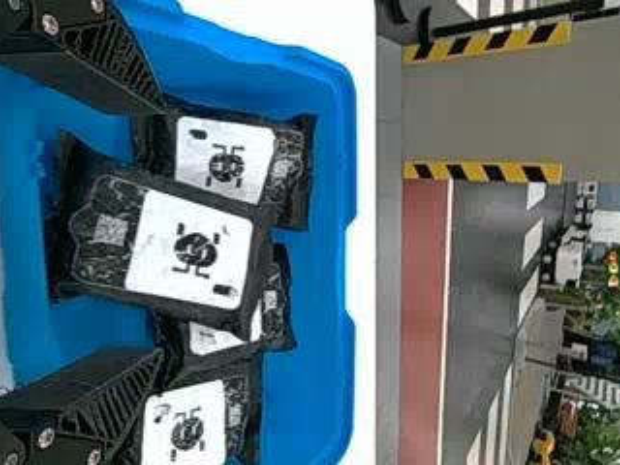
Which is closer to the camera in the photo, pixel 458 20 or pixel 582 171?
pixel 582 171

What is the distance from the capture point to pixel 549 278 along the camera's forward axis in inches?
329.24

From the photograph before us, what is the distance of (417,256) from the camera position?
9.051 ft

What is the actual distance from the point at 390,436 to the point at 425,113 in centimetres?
194.1

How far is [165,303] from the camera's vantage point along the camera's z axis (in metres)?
0.228

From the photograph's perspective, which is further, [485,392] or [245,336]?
[485,392]

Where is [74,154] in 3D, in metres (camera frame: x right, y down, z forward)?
(-0.121, -0.040, 0.216)

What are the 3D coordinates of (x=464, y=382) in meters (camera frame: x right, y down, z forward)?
(1.491, 1.457, 4.024)

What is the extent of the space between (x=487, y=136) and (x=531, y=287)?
6.308m

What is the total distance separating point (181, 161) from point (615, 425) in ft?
42.585

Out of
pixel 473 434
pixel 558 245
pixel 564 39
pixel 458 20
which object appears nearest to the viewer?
pixel 564 39

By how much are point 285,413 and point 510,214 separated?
544.1cm

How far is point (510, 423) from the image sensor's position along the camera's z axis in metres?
6.443

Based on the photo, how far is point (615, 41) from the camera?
5.705 feet

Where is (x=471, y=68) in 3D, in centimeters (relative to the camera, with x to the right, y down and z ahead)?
(81.7, -82.8, 209.2)

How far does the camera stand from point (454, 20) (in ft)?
9.572

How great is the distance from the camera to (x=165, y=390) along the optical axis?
0.849ft

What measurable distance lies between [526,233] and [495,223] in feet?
7.213

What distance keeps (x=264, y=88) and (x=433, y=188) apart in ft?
9.060

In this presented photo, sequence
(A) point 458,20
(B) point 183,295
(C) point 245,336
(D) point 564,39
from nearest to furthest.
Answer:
(B) point 183,295, (C) point 245,336, (D) point 564,39, (A) point 458,20

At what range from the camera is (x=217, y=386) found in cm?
29.7

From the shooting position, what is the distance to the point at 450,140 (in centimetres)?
220.2
